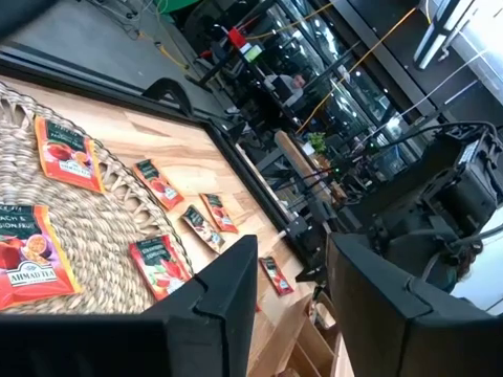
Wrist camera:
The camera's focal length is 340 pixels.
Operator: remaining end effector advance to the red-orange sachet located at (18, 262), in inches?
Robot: 3.7 inches
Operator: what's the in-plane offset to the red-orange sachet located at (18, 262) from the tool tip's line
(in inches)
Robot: left by 6.7 inches and down by 2.5 inches
